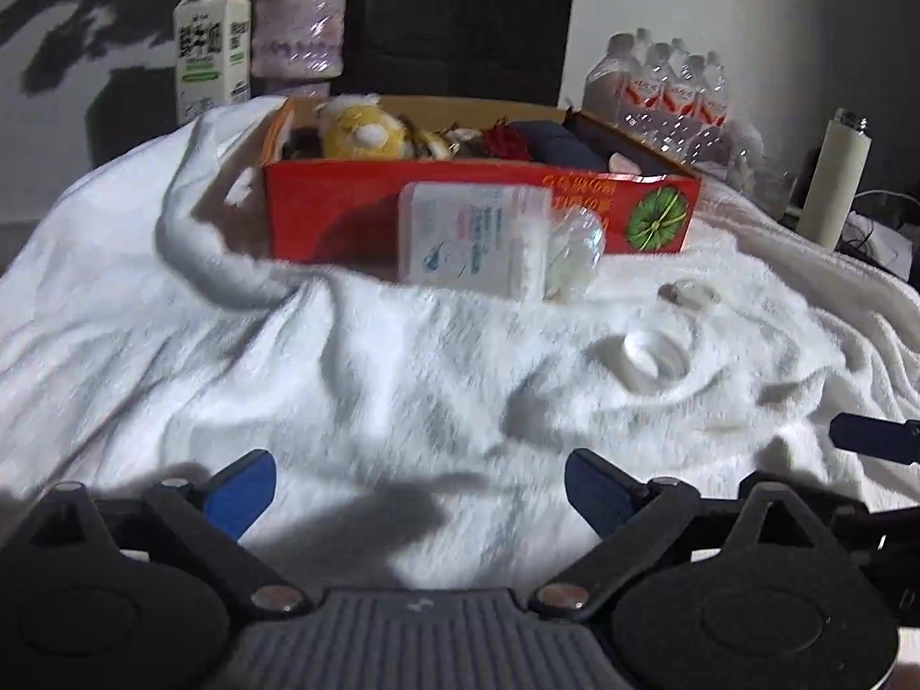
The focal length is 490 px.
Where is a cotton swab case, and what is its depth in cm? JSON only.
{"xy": [467, 236], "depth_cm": 25.0}
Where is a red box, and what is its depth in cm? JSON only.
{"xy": [329, 210], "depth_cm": 28.7}
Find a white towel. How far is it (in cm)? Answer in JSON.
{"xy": [362, 367], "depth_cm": 22.1}
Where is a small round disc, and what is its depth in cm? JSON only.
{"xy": [690, 292], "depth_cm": 31.0}
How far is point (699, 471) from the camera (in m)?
0.189
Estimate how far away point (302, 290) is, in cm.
23.7
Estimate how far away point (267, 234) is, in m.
0.332
